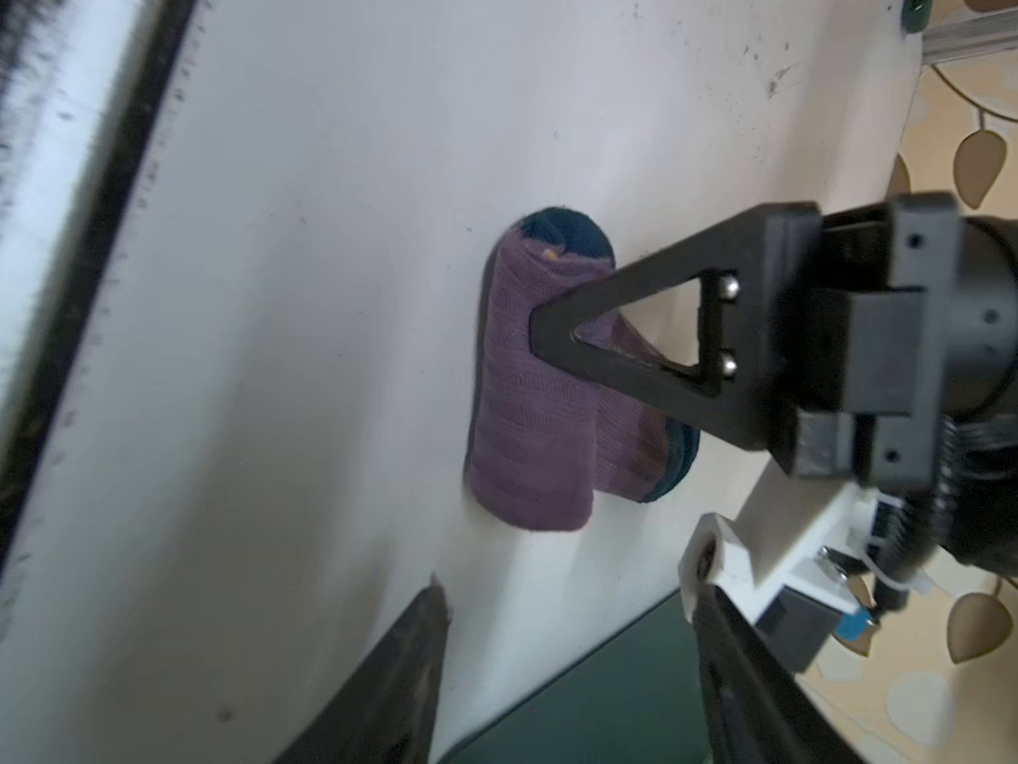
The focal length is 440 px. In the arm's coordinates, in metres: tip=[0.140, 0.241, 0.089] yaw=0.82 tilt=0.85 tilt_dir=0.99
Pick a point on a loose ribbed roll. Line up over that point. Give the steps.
Loose ribbed roll: pixel (534, 423)
Spot straight below the gripper: (385, 467)
Gap right in the image: about 0.041 m
Gap up in the image: about 0.008 m
Image right, in the arm's axes = (cos(yaw), sin(yaw)) = (cos(0.82), sin(0.82)) = (0.682, 0.731)
Image up, in the arm's axes = (-sin(yaw), cos(yaw)) = (-0.731, 0.682)
Move = gap right * image right + gap up * image up = 0.041 * (0.682, 0.731) + 0.008 * (-0.731, 0.682) = (0.022, 0.035) m
Target = tip + move = (0.140, 0.241) + (0.022, 0.035) = (0.162, 0.276) m
Distance to move = sqrt(0.022^2 + 0.035^2) = 0.041 m
Lined up before the move (within 0.02 m)? 0.041 >= 0.02, so no
